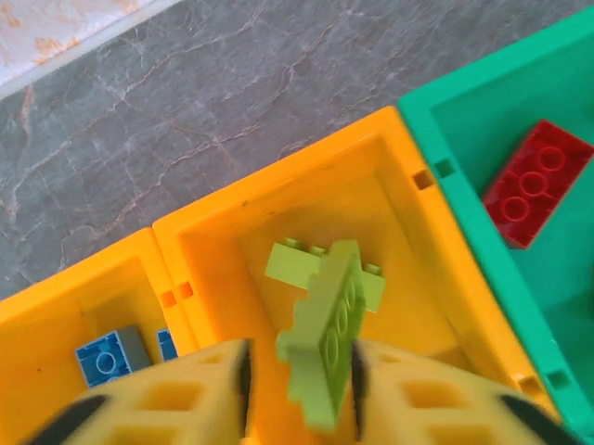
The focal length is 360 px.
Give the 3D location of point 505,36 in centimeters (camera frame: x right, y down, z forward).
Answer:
(12.6, -11.3, 22.1)

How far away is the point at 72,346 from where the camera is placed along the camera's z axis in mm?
229

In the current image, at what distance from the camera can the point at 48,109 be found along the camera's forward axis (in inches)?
10.63

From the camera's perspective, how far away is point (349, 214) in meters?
0.23

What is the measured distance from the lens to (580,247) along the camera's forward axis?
20.4cm

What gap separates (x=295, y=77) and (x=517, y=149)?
141 mm

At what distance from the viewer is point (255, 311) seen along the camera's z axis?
0.21 m

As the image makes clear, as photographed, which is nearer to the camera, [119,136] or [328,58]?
[328,58]

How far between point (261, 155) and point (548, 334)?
18.1 cm

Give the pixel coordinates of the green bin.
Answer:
[472,232]

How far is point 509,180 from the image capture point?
19.4 centimetres

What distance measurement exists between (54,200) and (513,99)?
0.30m

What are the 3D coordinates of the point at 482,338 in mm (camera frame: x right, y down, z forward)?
(74, 49, 147)

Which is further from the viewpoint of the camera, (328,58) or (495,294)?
(328,58)

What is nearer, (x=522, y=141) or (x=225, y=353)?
(x=225, y=353)

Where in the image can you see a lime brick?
(320,343)

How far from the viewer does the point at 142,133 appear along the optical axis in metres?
0.26

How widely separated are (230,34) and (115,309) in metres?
0.20

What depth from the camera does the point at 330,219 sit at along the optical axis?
0.745 ft
